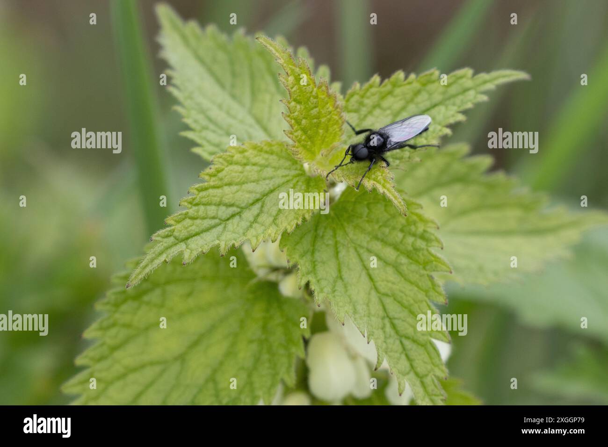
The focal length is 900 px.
Input: So how long's the black fly at (385, 141) (cm)? Use a full sentence.
Output: In the real world, the longest dimension of the black fly at (385, 141) is about 1.1 centimetres.
Input: Depth estimate for the white flower bud at (329, 368), please. (in cm) Use a full sentence.
Output: The estimated depth of the white flower bud at (329, 368) from the camera is 8.3 centimetres.
